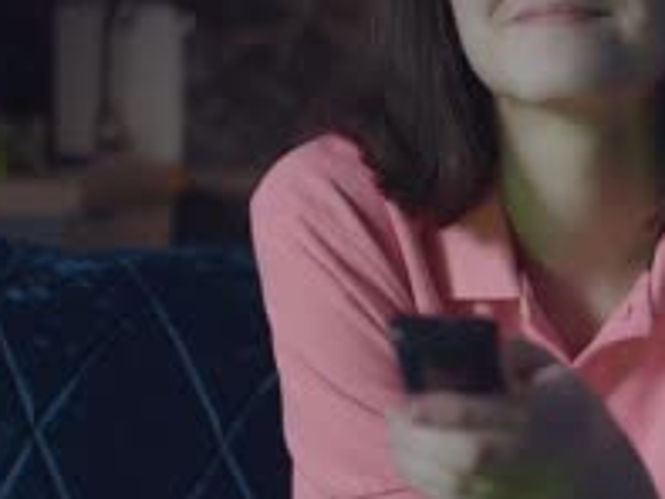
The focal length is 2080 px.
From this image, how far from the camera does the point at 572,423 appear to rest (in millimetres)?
874

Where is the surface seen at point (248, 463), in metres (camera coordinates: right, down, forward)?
(-0.06, 0.16, 1.52)

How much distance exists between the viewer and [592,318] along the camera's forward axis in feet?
4.21

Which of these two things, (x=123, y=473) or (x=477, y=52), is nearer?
(x=477, y=52)

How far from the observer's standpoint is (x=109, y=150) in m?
4.31

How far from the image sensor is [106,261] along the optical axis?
163cm

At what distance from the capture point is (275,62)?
454 cm

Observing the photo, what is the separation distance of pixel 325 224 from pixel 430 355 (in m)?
0.45

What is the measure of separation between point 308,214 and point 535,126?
15cm

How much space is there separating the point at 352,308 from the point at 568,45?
7.8 inches

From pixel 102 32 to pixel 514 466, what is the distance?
3.58 meters

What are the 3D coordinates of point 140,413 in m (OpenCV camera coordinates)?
(-0.14, 0.12, 1.54)

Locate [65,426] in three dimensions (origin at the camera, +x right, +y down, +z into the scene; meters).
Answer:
(-0.19, 0.13, 1.55)

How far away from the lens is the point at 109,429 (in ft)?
5.06

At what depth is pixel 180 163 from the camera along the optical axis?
14.5ft

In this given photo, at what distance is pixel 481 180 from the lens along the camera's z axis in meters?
1.29

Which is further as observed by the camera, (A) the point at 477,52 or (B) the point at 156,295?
(B) the point at 156,295

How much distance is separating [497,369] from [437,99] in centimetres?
49

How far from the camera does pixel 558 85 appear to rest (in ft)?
3.90

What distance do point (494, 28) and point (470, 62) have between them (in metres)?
0.08
